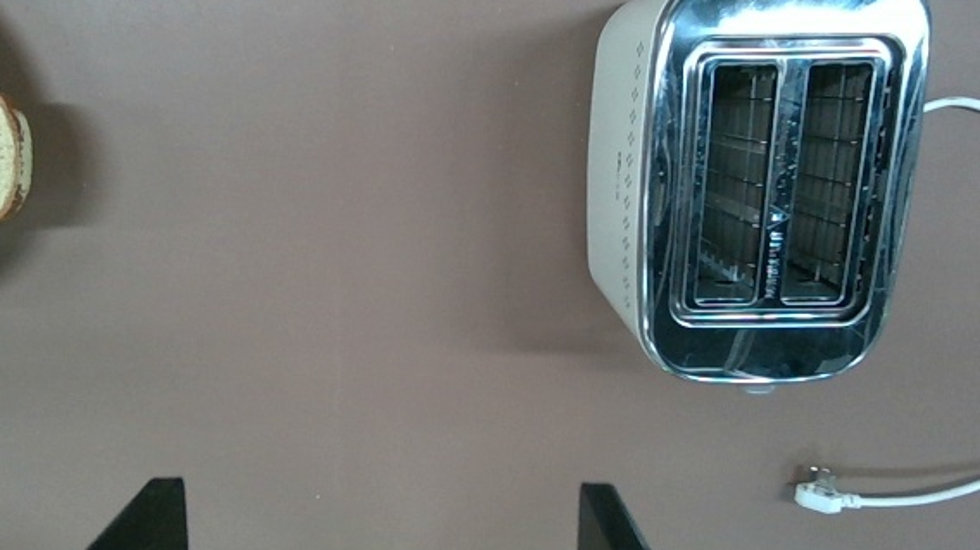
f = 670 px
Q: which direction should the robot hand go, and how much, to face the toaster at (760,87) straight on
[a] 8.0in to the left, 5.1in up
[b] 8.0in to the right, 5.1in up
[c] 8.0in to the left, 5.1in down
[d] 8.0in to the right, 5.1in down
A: b
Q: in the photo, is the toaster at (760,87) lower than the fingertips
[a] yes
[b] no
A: b
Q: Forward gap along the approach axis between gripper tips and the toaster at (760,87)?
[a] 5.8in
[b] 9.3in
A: b
